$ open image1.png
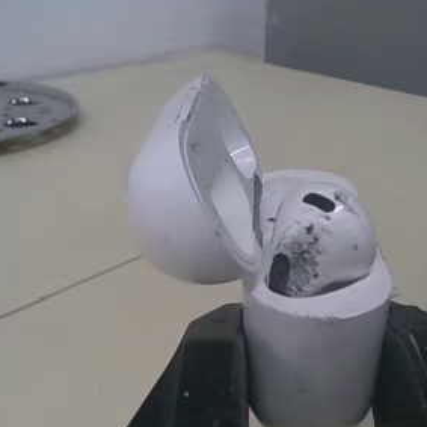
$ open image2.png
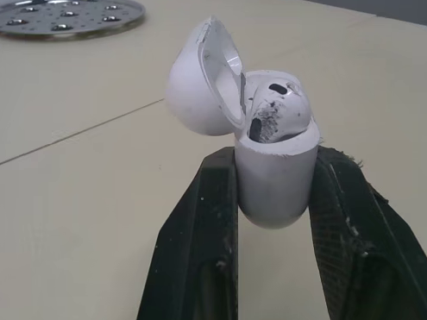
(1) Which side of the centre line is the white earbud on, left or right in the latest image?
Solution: right
